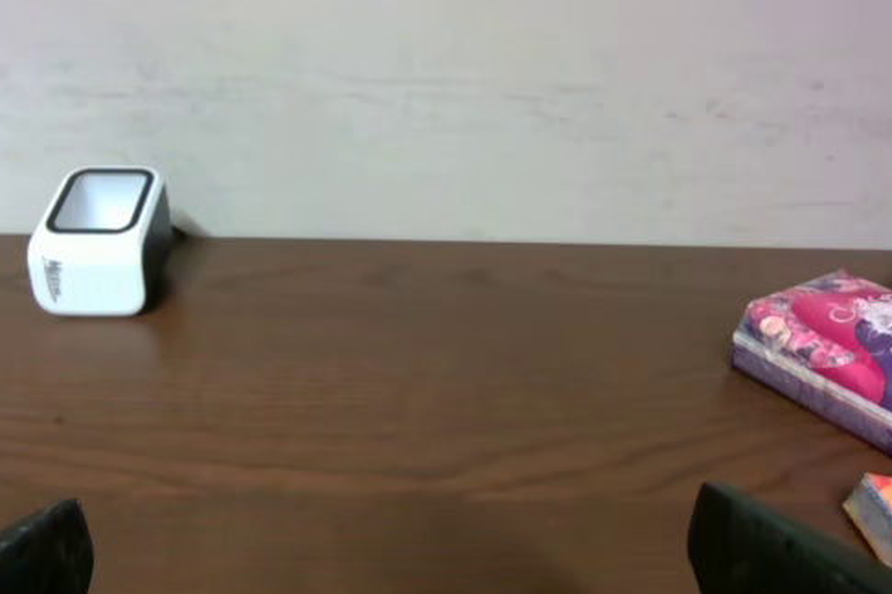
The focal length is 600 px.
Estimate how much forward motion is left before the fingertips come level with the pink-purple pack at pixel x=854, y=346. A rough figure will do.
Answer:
25 cm.
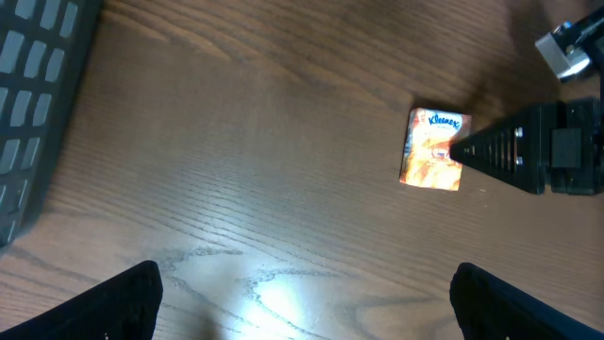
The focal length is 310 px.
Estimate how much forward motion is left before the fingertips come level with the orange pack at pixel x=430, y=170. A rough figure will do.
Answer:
20 cm.
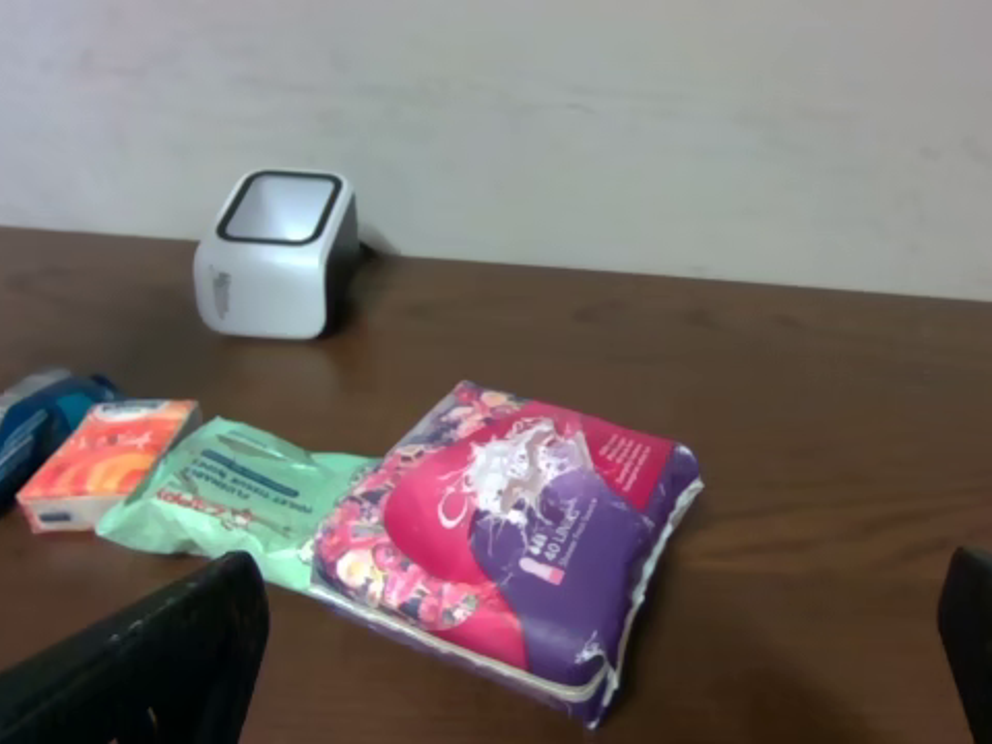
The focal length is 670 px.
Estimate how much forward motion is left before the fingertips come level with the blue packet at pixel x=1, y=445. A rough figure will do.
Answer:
20 cm.
